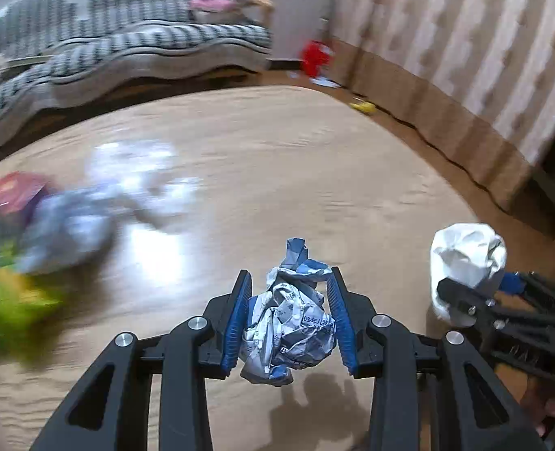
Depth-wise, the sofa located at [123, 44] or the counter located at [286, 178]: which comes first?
The counter.

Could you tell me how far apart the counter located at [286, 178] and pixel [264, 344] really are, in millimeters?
About 232mm.

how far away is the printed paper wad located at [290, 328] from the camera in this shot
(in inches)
About 3.5in.

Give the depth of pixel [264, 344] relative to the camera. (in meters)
About 0.086m.

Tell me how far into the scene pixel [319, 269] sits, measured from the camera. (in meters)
About 0.115m.

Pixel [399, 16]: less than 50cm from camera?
No.

